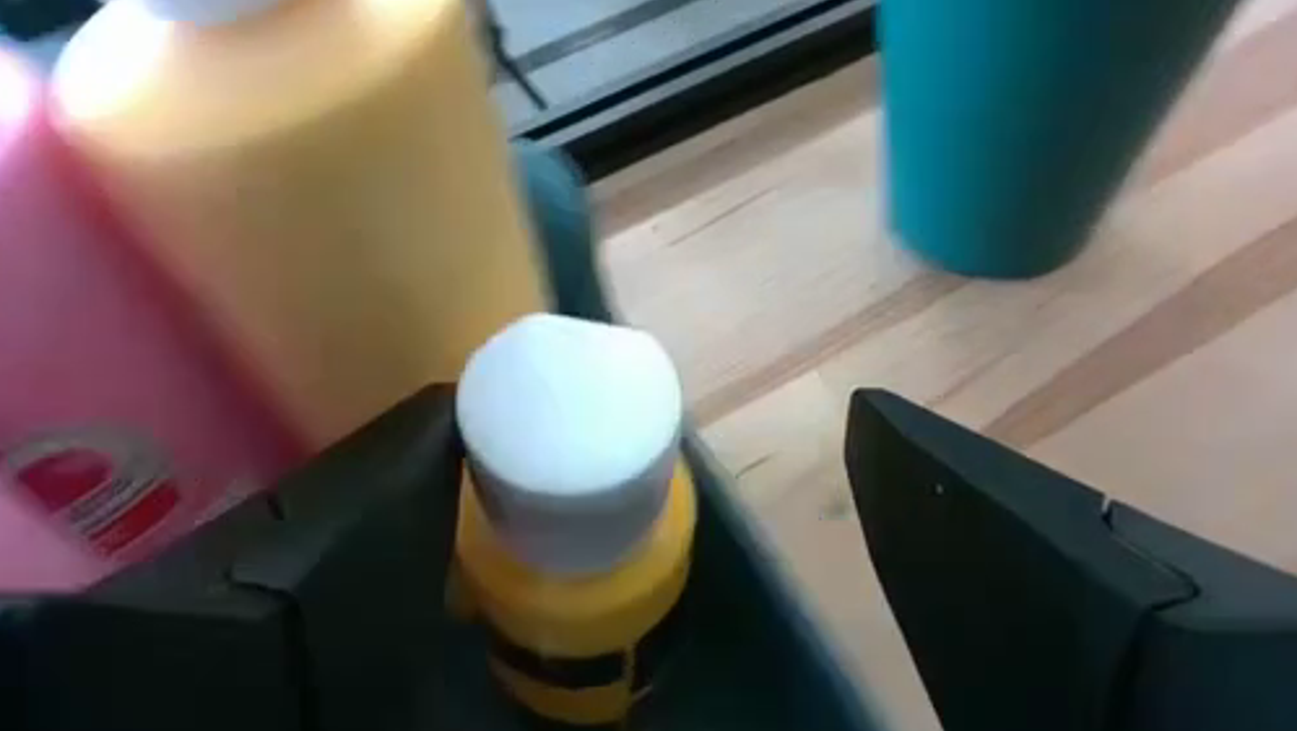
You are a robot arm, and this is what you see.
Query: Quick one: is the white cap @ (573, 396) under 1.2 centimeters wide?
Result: no
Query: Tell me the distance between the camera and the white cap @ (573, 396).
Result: From the viewpoint of this photo, the white cap @ (573, 396) is 9.7 centimeters away.
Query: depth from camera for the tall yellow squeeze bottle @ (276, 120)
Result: The depth of the tall yellow squeeze bottle @ (276, 120) is 8.4 centimeters.
